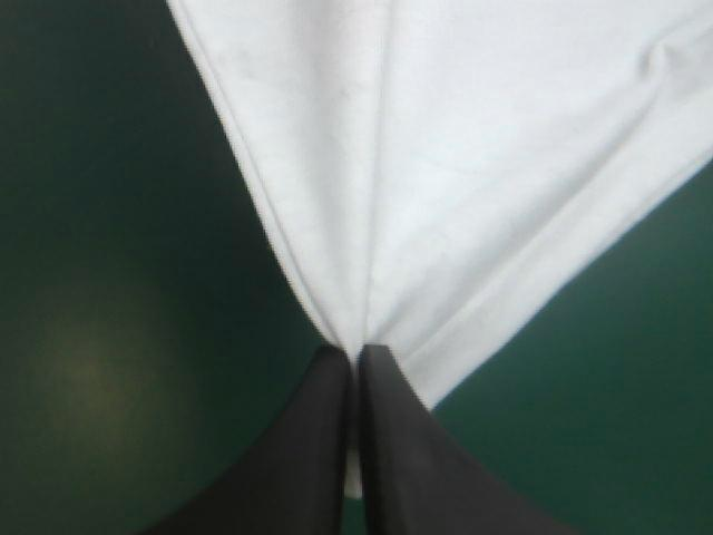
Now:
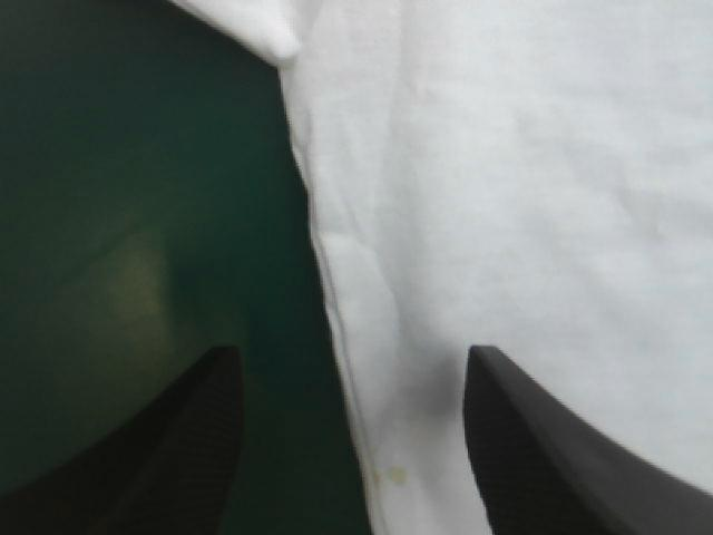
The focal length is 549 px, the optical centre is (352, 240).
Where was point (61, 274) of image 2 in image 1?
[40, 198]
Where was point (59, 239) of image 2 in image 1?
[38, 178]
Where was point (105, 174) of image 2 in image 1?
[62, 141]
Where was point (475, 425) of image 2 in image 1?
on the gripper
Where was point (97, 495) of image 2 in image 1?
on the gripper
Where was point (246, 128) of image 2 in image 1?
[138, 111]
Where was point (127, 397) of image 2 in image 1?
[81, 266]
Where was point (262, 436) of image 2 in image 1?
[161, 281]
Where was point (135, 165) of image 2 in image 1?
[79, 135]
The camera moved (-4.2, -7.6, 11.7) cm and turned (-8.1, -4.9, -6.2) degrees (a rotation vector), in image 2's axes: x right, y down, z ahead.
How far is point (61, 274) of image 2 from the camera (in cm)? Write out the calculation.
In image 1: (40, 198)
Lens distortion: small
Without the rotation = (40, 198) rotated by (8.1, 4.9, 6.2) degrees = (103, 92)
Parallax in y = 92 - 274 = -182 px
Pixels from centre = 92 - 240 = -148 px
Depth = (focal length * move down - pixels from centre * move ahead) / parallax = (549 * (-7.6) - (-148) * 11.7) / (-182) = (-4172.4 - (-1731.6)) / (-182) = -2440.8 / (-182) = 13.4 cm
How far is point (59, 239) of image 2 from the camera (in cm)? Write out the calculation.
In image 1: (38, 178)
Lens distortion: small
Without the rotation = (38, 178) rotated by (8.1, 4.9, 6.2) degrees = (102, 71)
Parallax in y = 71 - 239 = -168 px
Pixels from centre = 71 - 240 = -169 px
Depth = (focal length * move down - pixels from centre * move ahead) / parallax = (549 * (-7.6) - (-169) * 11.7) / (-168) = (-4172.4 - (-1977.3)) / (-168) = -2195.1 / (-168) = 13.1 cm
